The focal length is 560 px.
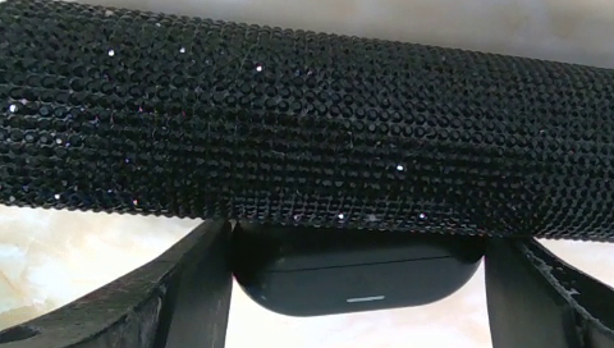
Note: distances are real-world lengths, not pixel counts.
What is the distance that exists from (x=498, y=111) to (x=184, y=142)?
5.7cm

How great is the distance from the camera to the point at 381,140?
98mm

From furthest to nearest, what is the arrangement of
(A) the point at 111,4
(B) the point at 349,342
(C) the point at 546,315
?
1. (B) the point at 349,342
2. (A) the point at 111,4
3. (C) the point at 546,315

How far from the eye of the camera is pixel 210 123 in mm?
97

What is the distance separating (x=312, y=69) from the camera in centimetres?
9.9

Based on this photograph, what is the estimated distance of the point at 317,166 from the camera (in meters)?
0.100

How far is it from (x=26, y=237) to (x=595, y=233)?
0.467ft

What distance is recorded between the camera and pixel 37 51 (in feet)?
0.315

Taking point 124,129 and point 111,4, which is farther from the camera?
point 111,4

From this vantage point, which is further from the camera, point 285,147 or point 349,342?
point 349,342

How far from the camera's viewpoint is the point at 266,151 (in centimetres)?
9.9

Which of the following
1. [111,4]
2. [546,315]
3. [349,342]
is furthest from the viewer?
[349,342]

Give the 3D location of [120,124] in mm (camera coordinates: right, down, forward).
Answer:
(-31, -9, 99)

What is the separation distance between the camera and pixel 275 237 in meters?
0.130

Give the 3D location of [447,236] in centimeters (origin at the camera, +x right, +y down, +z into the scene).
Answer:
(3.3, 1.5, 12.9)

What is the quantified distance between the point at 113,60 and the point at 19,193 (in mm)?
29

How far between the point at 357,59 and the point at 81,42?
0.155ft

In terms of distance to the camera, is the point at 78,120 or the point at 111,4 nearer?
the point at 78,120

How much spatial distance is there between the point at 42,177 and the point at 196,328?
0.126ft

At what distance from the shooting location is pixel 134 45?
3.87 inches

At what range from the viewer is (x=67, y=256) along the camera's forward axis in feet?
0.531

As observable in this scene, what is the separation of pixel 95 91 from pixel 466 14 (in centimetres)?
8.0

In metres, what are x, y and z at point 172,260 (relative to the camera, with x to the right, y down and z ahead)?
(-0.025, 0.016, 0.111)
